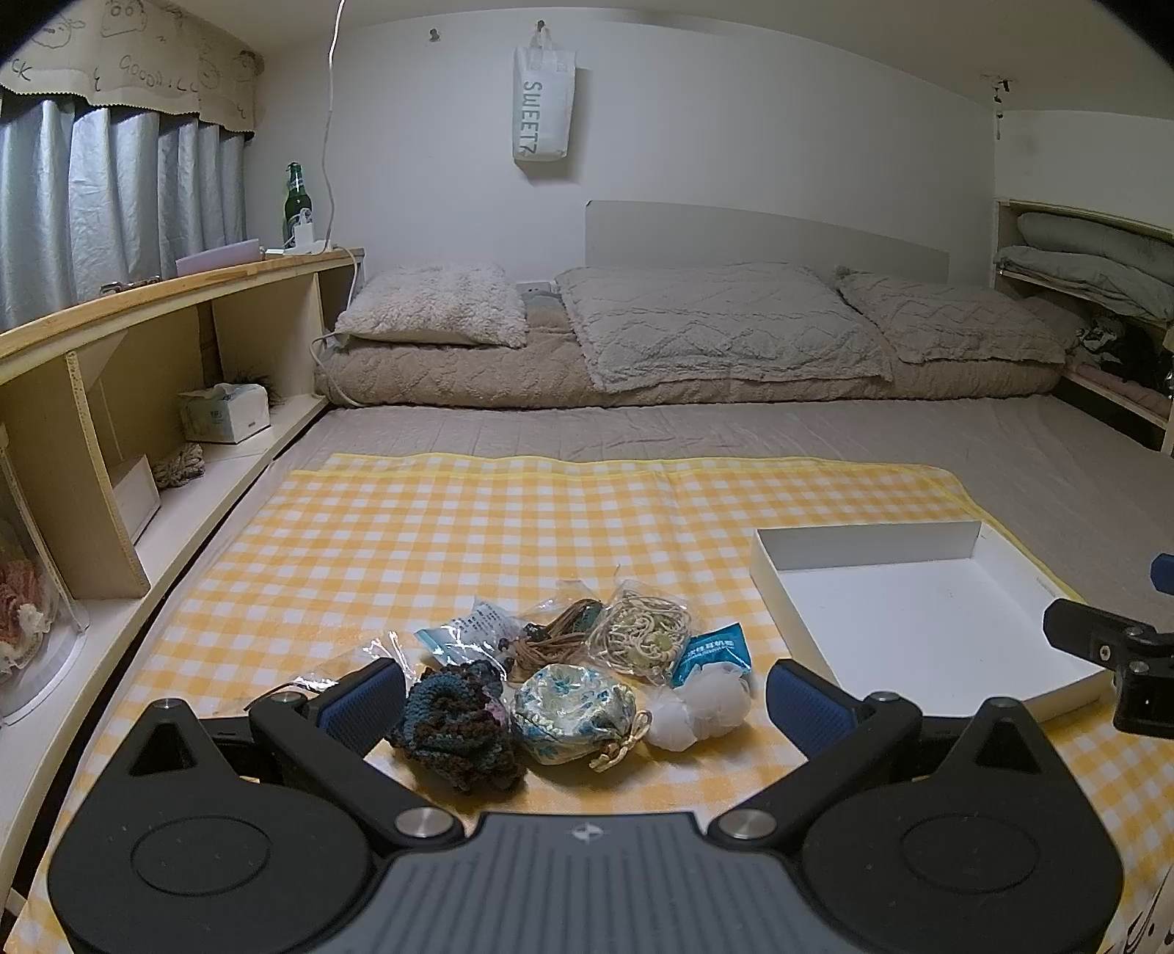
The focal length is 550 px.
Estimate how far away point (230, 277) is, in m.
0.547
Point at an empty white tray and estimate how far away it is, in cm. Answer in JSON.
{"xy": [918, 617], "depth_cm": 45.7}
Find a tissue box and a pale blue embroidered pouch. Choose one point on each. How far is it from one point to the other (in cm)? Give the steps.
Tissue box: at (224, 414), depth ≈ 71.6 cm
Pale blue embroidered pouch: at (573, 712), depth ≈ 31.5 cm
Offset across the image ≈ 63.8 cm
Depth offset = 71.6 - 31.5 = 40.1 cm
Total distance = √(offset across the image² + depth offset²) = √(63.8² + 40.1²) = 75.4 cm
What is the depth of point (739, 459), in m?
0.770
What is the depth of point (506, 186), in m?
1.115
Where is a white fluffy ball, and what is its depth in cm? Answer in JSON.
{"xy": [701, 709], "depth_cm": 33.5}
